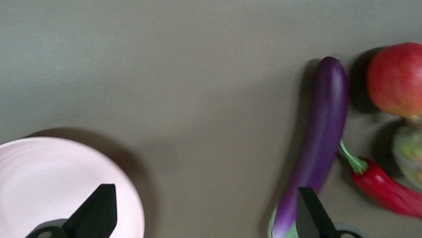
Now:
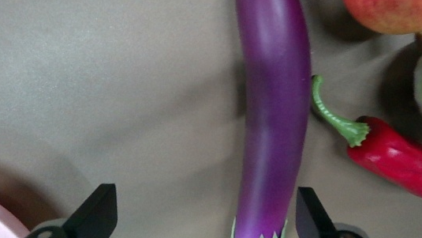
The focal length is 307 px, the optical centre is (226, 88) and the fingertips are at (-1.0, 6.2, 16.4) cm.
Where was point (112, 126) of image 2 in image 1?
[208, 129]
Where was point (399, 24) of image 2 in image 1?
[397, 110]
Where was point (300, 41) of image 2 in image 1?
[345, 109]
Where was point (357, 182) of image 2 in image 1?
[349, 198]
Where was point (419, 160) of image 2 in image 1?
[391, 186]
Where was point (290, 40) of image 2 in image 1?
[341, 107]
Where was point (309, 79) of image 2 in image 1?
[344, 130]
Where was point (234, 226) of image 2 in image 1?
[275, 213]
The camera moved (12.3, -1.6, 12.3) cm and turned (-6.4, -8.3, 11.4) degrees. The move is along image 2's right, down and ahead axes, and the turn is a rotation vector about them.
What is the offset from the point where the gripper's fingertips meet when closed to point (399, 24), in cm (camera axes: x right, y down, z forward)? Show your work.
Same point in image 1: (397, 110)
Lens distortion: small
Without the rotation = (397, 110) rotated by (6.4, 8.3, -11.4) degrees = (459, 34)
Disparity in x = 459 − 399 = 60 px
Pixels from centre = 459 − 226 = 233 px
Depth = (focal length × move right − pixels from centre × move ahead) / disparity = (307 × 12.3 − 233 × 12.3) / 60 = (3776.1 − 2865.9) / 60 = 910.2 / 60 = 15.2 cm
Right of the camera = (x − centre x) × depth / focal length = (399 − 226) × 15.2 / 307 = 8.6 cm
Down from the camera = (y − centre y) × depth / focal length = (24 − 88) × 15.2 / 307 = -3.2 cm
From the fingertips = (right, down, depth) − fingertips = (8.6, -3.2, 15.2) − (-1.0, 6.2, 16.4) = (9.6, -9.4, -1.2) cm
Would the fingertips close on that exact spot? no
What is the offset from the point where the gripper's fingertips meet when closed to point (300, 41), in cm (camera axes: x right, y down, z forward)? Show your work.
Same point in image 1: (345, 109)
Lens distortion: small
Without the rotation = (345, 109) rotated by (6.4, 8.3, -11.4) degrees = (398, 45)
Disparity in x = 398 − 300 = 98 px
Pixels from centre = 398 − 226 = 172 px
Depth = (focal length × move right − pixels from centre × move ahead) / disparity = (307 × 12.3 − 172 × 12.3) / 98 = (3776.1 − 2115.6) / 98 = 1660.5 / 98 = 16.9 cm
Right of the camera = (x − centre x) × depth / focal length = (300 − 226) × 16.9 / 307 = 4.1 cm
Down from the camera = (y − centre y) × depth / focal length = (41 − 88) × 16.9 / 307 = -2.6 cm
From the fingertips = (right, down, depth) − fingertips = (4.1, -2.6, 16.9) − (-1.0, 6.2, 16.4) = (5.1, -8.8, 0.5) cm
Would the fingertips close on that exact spot? no
